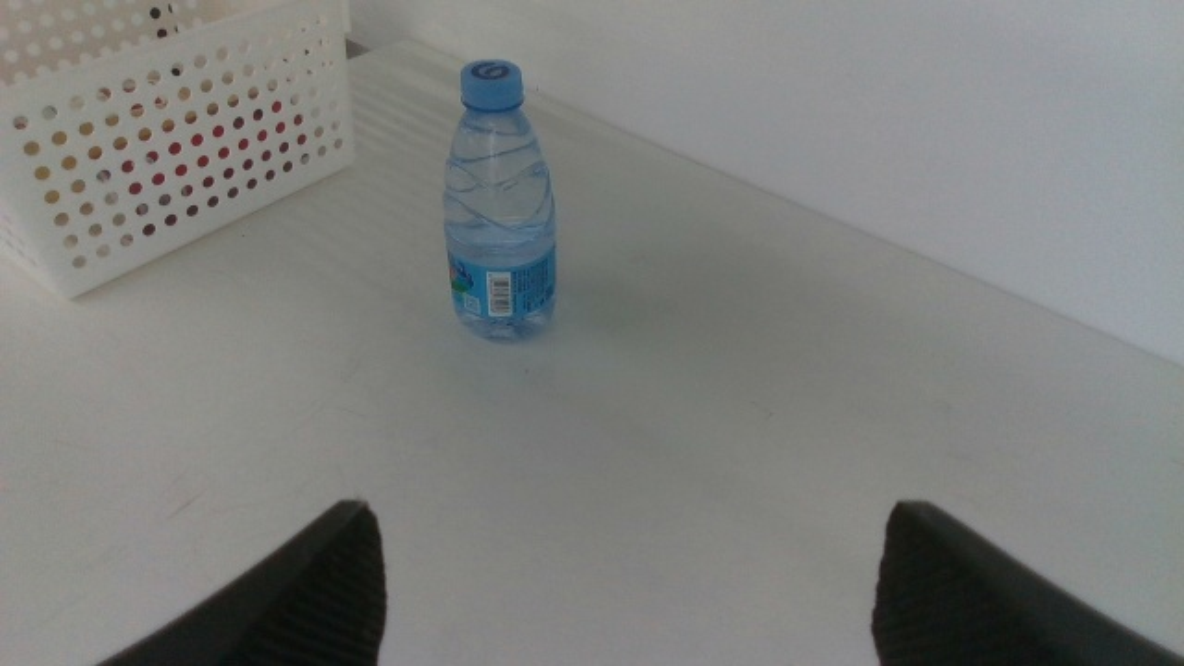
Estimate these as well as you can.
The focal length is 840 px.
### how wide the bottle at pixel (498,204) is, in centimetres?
Close to 6.2cm.

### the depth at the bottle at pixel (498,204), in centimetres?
Close to 45.6cm.

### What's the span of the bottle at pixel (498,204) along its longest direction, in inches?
6.6in, roughly.

